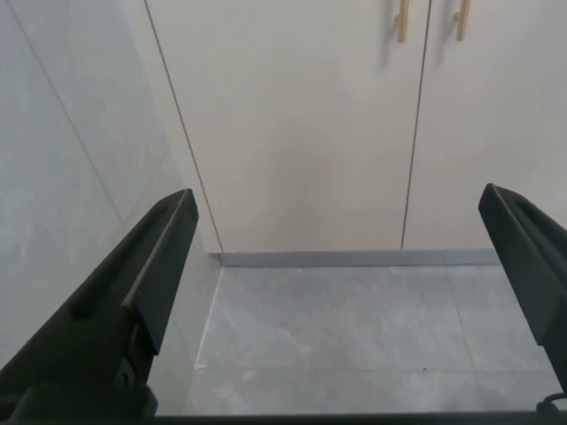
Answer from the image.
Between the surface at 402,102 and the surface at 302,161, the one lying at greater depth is the surface at 302,161.
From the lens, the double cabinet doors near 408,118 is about 60.8 cm away.
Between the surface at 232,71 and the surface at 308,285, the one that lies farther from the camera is the surface at 308,285.
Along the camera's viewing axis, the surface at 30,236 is 39.3 cm out.
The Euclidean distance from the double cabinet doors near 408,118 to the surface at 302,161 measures 19.1 cm.
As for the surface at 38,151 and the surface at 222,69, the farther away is the surface at 222,69.
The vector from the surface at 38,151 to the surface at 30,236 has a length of 8.5 cm.
